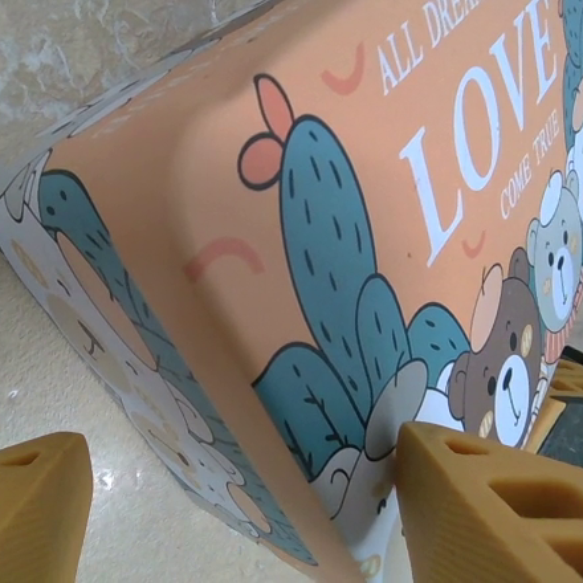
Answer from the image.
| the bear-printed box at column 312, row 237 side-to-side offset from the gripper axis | right by 0.010m |
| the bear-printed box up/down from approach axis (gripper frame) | up by 0.044m |
